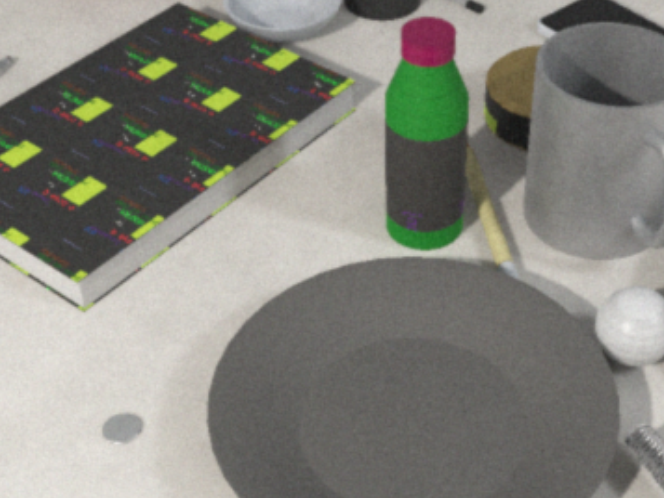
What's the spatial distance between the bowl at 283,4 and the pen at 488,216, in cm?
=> approx 28.9 centimetres
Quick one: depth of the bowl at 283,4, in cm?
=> It's 93.5 centimetres away.
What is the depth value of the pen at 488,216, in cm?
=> It's roughly 73.8 centimetres from the lens.
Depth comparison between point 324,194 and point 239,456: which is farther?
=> I think point 324,194.
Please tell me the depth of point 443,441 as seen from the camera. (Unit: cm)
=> Roughly 62.0 centimetres.
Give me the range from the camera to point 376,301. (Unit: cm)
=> It's roughly 68.3 centimetres from the lens.
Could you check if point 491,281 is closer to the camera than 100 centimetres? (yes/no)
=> Yes.
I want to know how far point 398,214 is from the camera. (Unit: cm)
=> Roughly 72.2 centimetres.
